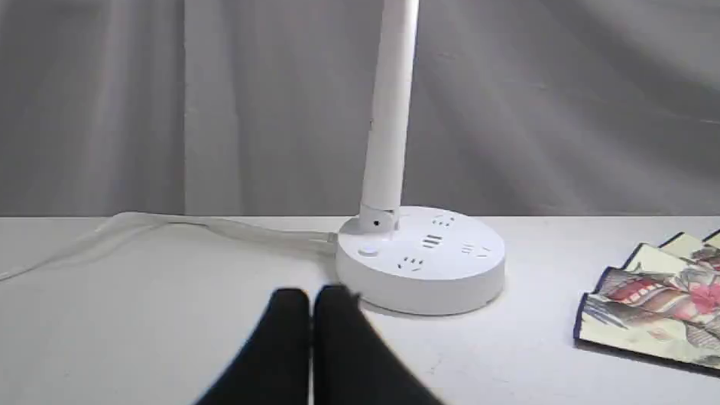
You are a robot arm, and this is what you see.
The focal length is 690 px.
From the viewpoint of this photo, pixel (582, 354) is 0.52 m away.
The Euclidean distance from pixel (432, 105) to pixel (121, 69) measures 0.69 m.
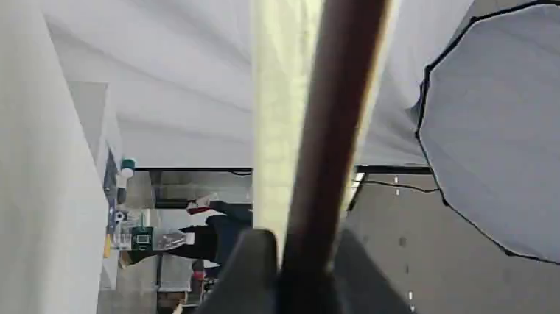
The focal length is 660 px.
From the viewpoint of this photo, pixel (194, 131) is 2.28 m away.
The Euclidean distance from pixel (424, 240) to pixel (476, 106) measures 3.73 m.
